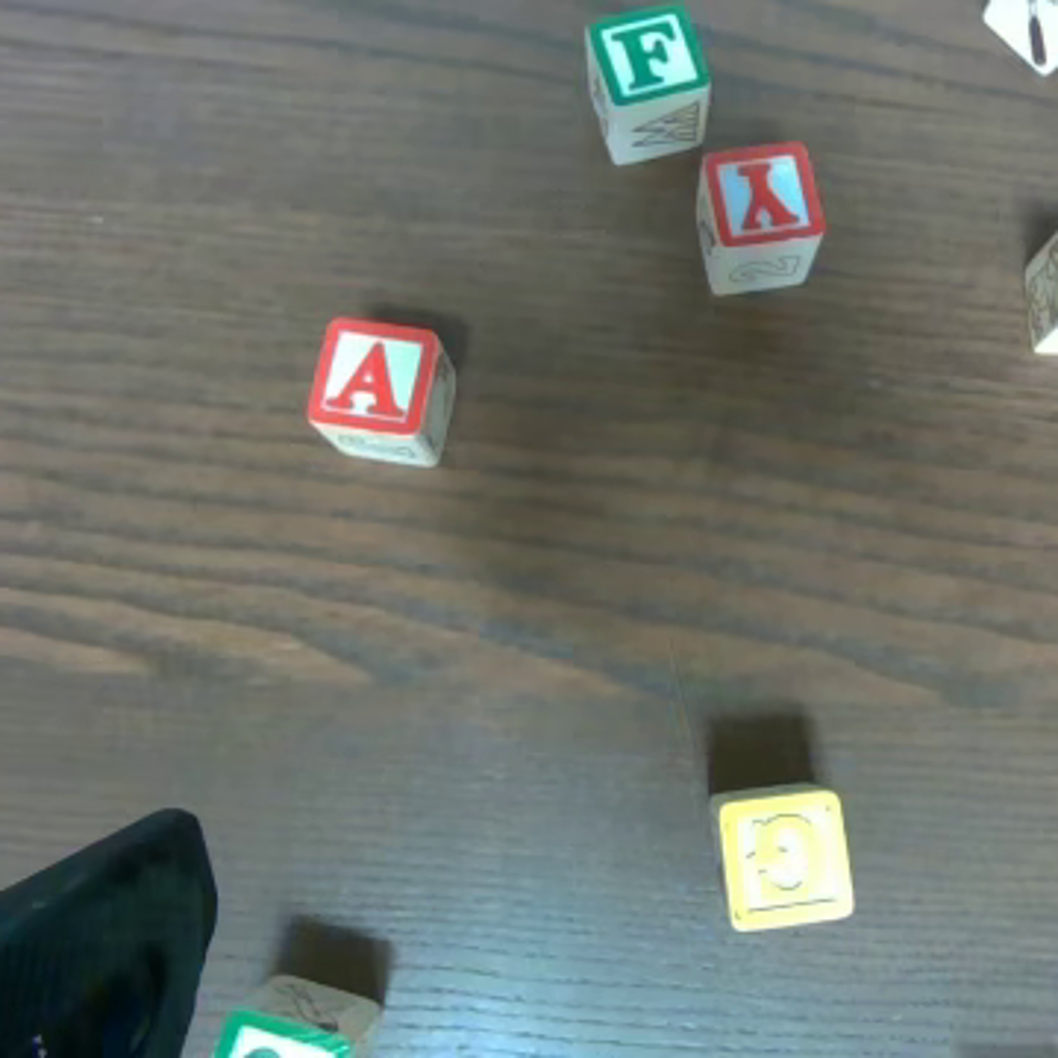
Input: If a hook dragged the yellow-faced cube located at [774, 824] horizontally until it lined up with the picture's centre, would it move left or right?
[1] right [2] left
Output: 2
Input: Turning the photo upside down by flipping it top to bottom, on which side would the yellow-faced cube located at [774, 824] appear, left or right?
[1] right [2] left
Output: 1
